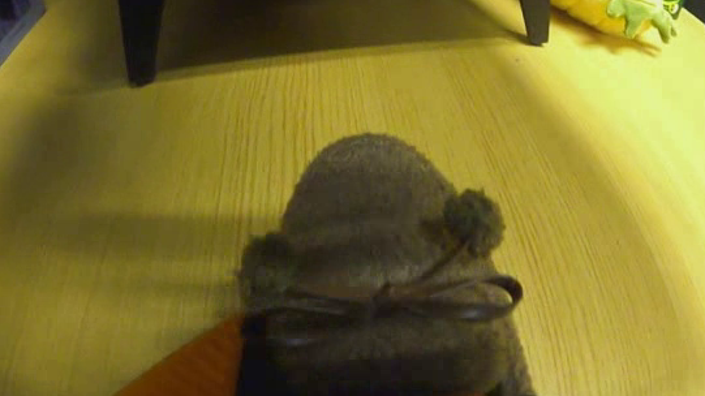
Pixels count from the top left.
closer to camera: the spot at (107, 33) or the spot at (102, 108)? -> spot at (102, 108)
Need to know the nearer one: the spot at (226, 1) or the spot at (498, 177). -> spot at (498, 177)
Estimate how far from the lens the spot at (587, 119) is. In inches, please. Leave out the unit. -> 10.4
From this vantage point, how far off is the spot at (508, 103)? In inches, please. Leave out the unit. -> 10.7
How far does the spot at (190, 361) lie from the point of view of this shot? In inches, please. Leave out the unit. -> 4.3
how far apart the spot at (498, 177) and the spot at (107, 33)
In inches, please. Leave out the unit. -> 14.4
Estimate the real-world distance between the spot at (102, 108) and the spot at (587, 119). In inches, please. Leave out the unit. -> 13.5
